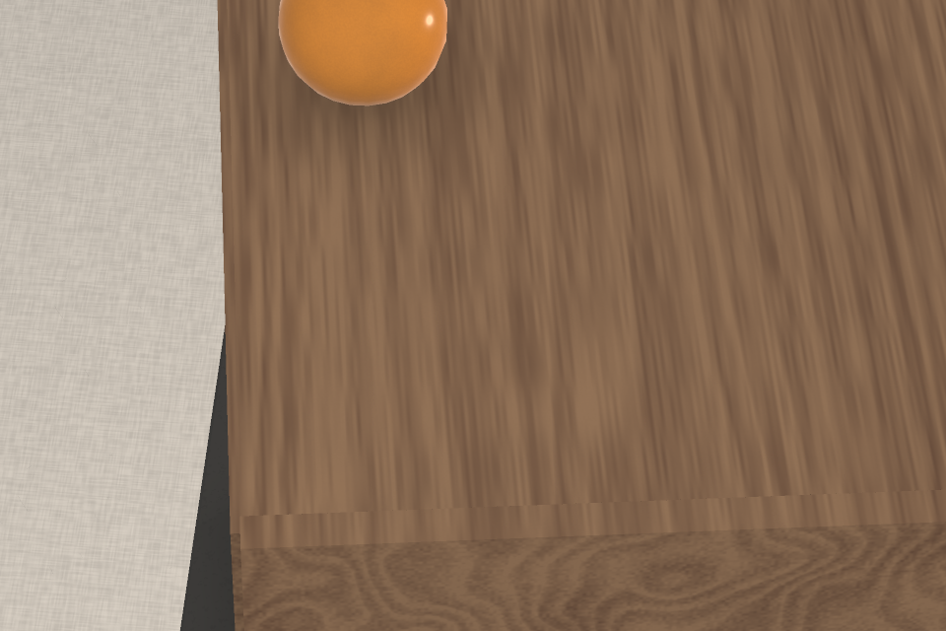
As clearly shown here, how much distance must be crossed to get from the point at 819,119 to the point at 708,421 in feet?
0.517

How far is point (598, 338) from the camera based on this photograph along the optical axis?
1.122 m

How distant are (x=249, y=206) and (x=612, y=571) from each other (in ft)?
0.667

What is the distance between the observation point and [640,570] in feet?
3.569

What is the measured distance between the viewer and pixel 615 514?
3.522 feet

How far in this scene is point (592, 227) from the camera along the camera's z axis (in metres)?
1.156

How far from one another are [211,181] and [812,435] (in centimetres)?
192.9

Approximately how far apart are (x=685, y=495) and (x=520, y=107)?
7.61 inches

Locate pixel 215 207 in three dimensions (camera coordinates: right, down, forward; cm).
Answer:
(-25.4, -10.6, 296.0)

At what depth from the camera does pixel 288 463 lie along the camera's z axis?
3.551 feet

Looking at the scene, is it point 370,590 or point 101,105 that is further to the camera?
point 101,105

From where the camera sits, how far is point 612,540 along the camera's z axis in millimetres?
1071

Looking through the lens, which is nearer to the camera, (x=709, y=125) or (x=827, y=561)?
(x=827, y=561)

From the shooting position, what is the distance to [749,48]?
3.990 ft

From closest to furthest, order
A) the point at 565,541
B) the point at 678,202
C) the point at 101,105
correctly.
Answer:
the point at 565,541
the point at 678,202
the point at 101,105

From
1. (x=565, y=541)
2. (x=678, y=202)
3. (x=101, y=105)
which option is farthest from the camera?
(x=101, y=105)

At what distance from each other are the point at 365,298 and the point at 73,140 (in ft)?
6.294

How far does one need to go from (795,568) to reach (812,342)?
88mm

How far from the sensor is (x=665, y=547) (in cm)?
107.7

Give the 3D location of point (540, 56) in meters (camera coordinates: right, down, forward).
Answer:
(0.027, -0.104, 1.209)

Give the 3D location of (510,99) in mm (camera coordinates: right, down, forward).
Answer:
(15, -86, 1195)

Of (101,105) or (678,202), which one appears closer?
(678,202)

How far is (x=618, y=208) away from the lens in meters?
1.162
